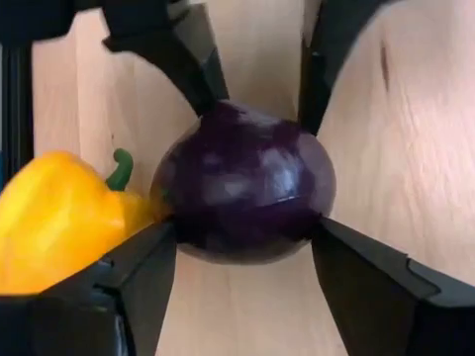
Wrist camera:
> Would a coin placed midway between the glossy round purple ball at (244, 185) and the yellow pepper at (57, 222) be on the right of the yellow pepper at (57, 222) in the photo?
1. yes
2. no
1. yes
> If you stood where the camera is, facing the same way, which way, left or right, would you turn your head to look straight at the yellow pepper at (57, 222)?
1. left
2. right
1. left
